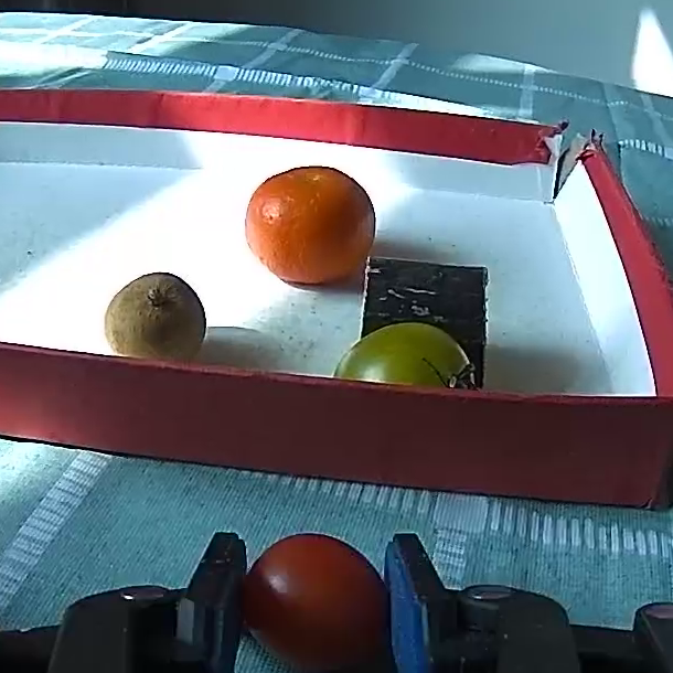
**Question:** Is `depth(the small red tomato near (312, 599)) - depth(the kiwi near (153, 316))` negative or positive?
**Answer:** Negative.

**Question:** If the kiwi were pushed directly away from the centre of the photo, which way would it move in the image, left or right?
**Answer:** Left.

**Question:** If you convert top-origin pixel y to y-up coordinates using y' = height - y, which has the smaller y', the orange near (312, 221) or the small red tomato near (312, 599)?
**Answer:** The small red tomato.

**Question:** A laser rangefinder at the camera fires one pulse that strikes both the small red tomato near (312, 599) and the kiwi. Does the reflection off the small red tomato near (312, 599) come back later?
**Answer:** No.

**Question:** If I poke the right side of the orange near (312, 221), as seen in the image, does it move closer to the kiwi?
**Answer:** Yes.

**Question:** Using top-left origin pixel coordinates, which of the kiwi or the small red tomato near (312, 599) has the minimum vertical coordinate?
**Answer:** The kiwi.

